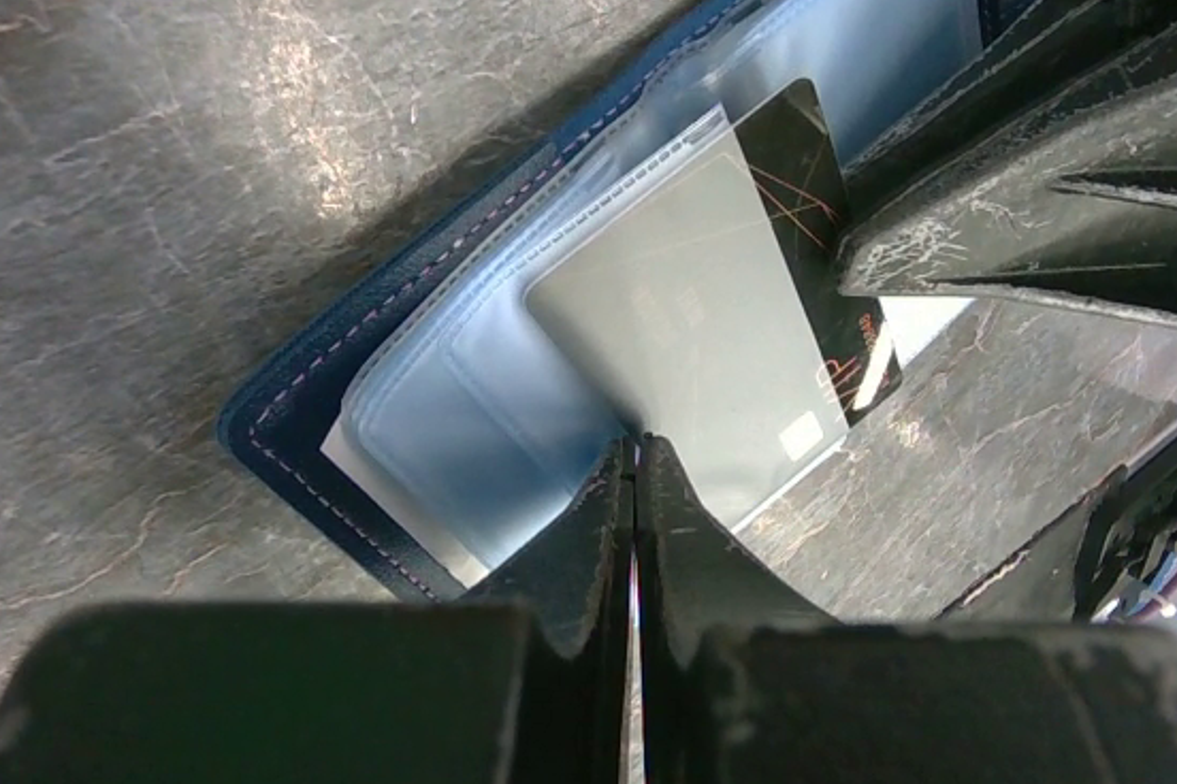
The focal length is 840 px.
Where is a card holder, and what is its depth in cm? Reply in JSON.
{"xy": [807, 7], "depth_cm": 13.5}
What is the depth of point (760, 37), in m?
0.13
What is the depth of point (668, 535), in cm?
9.7
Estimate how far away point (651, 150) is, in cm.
12.6
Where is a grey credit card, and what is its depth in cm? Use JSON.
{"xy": [672, 309], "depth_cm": 13.7}
